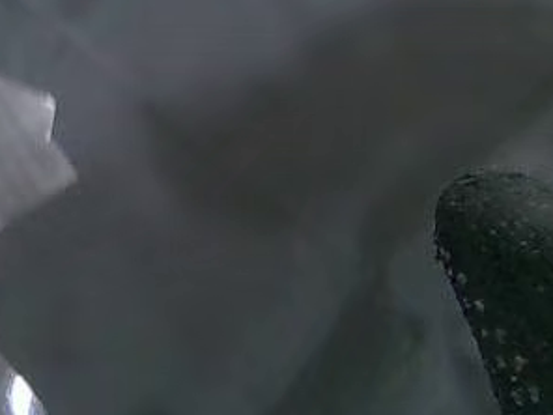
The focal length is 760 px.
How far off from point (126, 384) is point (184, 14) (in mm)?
116

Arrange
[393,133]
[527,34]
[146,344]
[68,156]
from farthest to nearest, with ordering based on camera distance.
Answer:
1. [527,34]
2. [393,133]
3. [68,156]
4. [146,344]

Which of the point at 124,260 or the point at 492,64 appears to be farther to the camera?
the point at 492,64

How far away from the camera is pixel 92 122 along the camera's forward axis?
0.647 feet

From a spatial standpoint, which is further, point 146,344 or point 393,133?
point 393,133

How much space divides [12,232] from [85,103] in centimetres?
4.4

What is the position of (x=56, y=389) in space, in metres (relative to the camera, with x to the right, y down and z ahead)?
(-0.046, 0.038, 0.157)

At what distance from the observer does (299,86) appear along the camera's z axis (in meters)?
0.220

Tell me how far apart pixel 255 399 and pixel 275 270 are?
32mm

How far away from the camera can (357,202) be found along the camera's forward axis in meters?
0.202

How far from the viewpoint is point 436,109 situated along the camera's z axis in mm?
226

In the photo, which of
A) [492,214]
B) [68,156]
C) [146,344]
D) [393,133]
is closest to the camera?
[492,214]

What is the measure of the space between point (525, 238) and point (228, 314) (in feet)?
0.325

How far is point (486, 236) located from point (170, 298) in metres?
0.098

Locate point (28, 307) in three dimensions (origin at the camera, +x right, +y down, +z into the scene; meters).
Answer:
(-0.055, 0.022, 0.165)

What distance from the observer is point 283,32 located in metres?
0.231

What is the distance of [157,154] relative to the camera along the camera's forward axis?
197 millimetres

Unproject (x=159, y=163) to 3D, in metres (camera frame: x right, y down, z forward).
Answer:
(-0.030, -0.011, 0.195)

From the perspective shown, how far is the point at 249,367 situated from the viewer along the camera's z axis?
170 millimetres

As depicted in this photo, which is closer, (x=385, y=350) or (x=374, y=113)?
(x=385, y=350)

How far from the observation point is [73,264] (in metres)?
0.174

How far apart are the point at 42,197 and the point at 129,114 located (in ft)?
0.115

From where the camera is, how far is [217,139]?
8.01 inches
